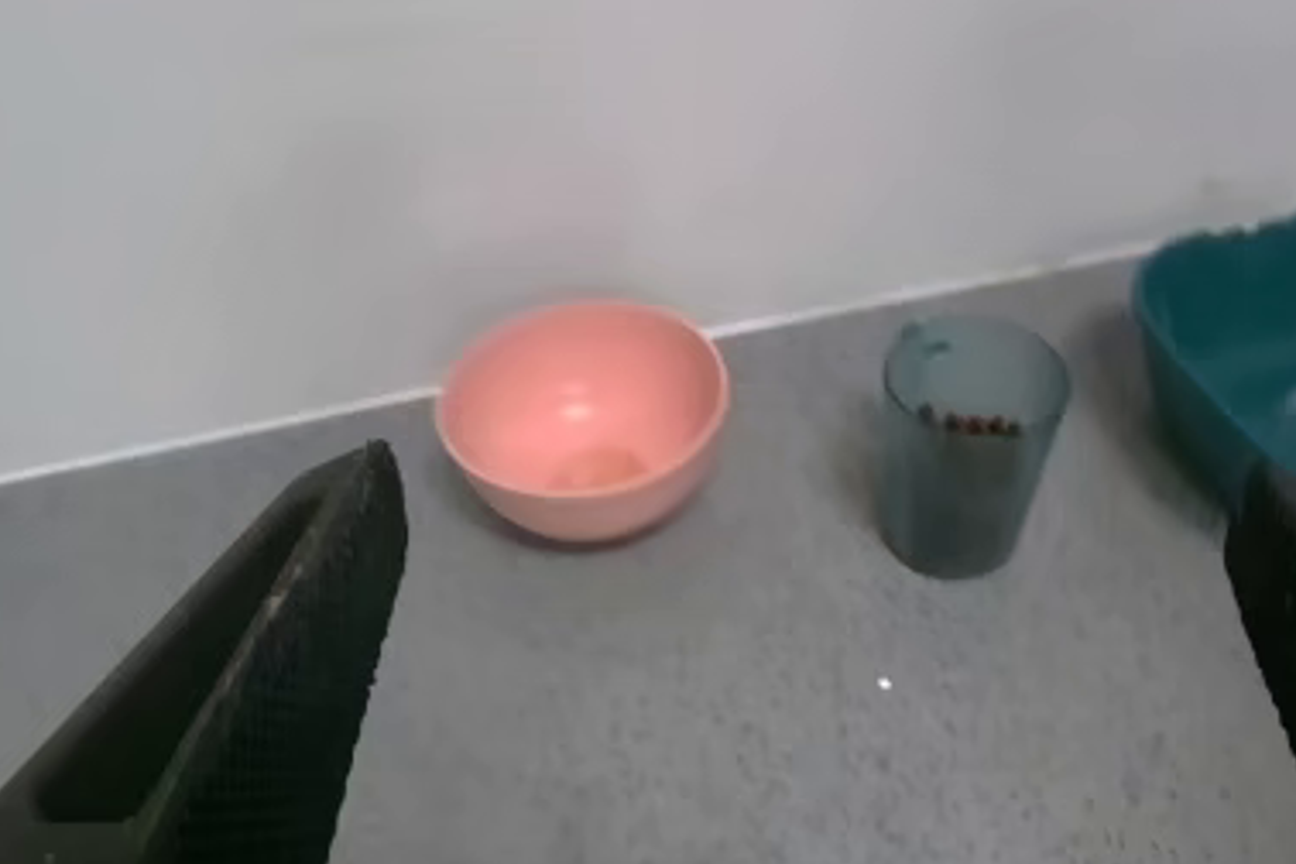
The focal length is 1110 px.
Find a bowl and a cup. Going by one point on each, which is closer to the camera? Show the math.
Bowl: at (584, 413), depth ≈ 62.7 cm
Cup: at (972, 440), depth ≈ 48.0 cm
Comparison: 48.0 < 62.7
Closer: cup
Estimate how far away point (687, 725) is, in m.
0.517
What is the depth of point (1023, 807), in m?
0.482
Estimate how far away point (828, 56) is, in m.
0.600
